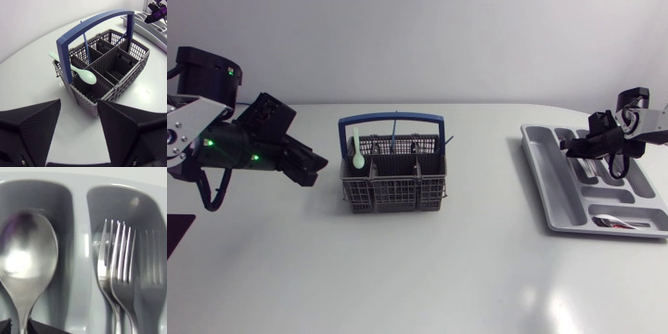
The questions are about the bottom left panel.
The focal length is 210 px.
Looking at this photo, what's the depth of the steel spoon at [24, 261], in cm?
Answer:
Approx. 12.4 cm.
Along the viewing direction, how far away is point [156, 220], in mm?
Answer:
Approx. 146 mm.
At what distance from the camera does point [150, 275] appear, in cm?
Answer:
Approx. 14.8 cm.
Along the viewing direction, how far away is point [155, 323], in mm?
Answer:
Approx. 130 mm.
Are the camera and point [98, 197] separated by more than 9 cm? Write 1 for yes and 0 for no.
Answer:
1
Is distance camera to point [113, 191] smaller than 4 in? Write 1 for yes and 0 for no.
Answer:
0
